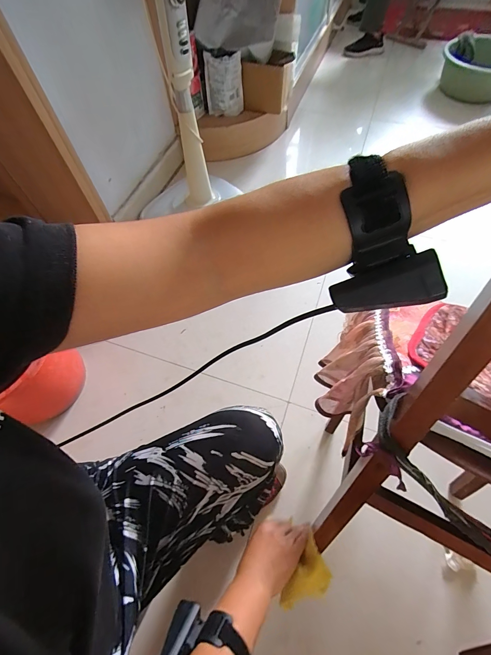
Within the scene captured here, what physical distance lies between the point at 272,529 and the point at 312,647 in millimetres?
396

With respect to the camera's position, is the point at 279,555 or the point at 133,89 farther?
the point at 133,89

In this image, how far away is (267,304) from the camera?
3.335 feet

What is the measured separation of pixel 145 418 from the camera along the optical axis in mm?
882

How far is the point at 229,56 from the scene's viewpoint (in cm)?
112.2

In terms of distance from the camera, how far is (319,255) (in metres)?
0.211

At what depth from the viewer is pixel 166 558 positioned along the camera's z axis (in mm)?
425

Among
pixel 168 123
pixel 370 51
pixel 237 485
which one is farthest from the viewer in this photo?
pixel 370 51

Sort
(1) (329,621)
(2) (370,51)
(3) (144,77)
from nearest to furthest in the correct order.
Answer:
(1) (329,621)
(3) (144,77)
(2) (370,51)

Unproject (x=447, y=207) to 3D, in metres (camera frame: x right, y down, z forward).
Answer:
(0.128, -0.076, 0.191)

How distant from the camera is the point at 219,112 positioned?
1.286m

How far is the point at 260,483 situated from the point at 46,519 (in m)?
0.315

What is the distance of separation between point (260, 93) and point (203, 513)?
1484 millimetres

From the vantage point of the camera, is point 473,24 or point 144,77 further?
point 473,24

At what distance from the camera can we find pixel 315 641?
63.1cm

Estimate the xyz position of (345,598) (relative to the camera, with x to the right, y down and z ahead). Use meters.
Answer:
(0.221, 0.598, 0.670)

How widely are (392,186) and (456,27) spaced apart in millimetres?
2568

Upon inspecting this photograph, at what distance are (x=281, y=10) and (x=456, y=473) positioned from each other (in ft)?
5.180

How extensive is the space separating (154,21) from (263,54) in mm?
468

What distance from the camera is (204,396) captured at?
2.962ft

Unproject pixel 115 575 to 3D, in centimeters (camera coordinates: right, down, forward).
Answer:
(-16.5, 31.4, 38.4)

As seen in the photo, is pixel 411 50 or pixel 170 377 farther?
pixel 411 50

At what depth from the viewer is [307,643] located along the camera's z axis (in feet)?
2.065
